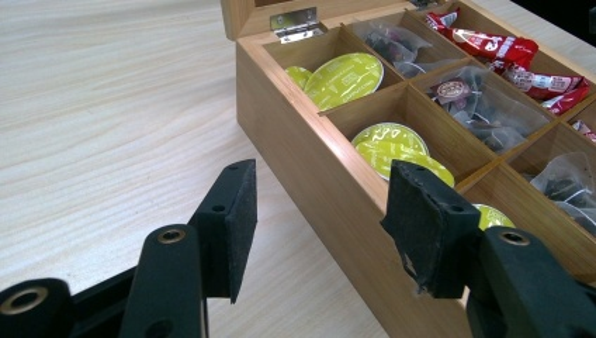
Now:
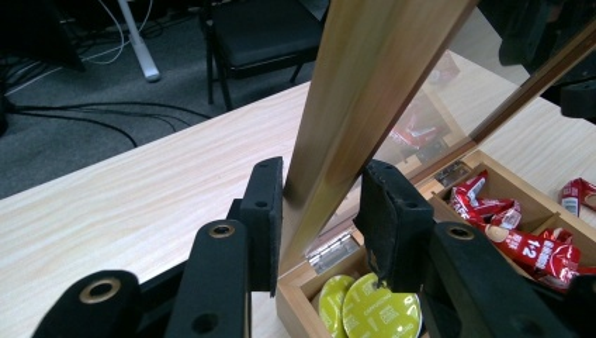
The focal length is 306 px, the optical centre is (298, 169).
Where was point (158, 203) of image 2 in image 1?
[119, 30]
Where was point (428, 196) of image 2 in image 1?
[399, 10]
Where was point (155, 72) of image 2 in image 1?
out of view
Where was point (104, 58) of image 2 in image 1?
out of view
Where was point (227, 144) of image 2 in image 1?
out of view
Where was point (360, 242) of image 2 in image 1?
[328, 28]
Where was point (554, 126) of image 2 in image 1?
[527, 24]
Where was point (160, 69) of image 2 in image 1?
out of view
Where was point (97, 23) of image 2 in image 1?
out of view
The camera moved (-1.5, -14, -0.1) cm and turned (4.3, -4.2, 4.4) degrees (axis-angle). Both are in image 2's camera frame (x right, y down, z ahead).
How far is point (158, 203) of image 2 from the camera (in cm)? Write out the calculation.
In image 1: (119, 30)
Lens distortion: small
With the camera's turn undone = (119, 30) rotated by (-4.3, 4.2, -4.4) degrees = (144, 74)
Parallax in y = 74 - 203 = -129 px
Pixels from centre = 74 - 169 = -95 px
Depth = (focal length × move down - pixels from centre × move ahead) / parallax = (306 × (-14) - (-95) × (-0.1)) / (-129) = (-4284 - 9.5) / (-129) = -4293.5 / (-129) = 33.3 cm
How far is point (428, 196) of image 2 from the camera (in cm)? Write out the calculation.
In image 1: (399, 10)
Lens distortion: small
With the camera's turn undone = (399, 10) rotated by (-4.3, 4.2, -4.4) degrees = (409, 27)
Parallax in y = 27 - 196 = -169 px
Pixels from centre = 27 - 169 = -142 px
Depth = (focal length × move down - pixels from centre × move ahead) / parallax = (306 × (-14) - (-142) × (-0.1)) / (-169) = (-4284 - 14.2) / (-169) = -4298.2 / (-169) = 25.4 cm
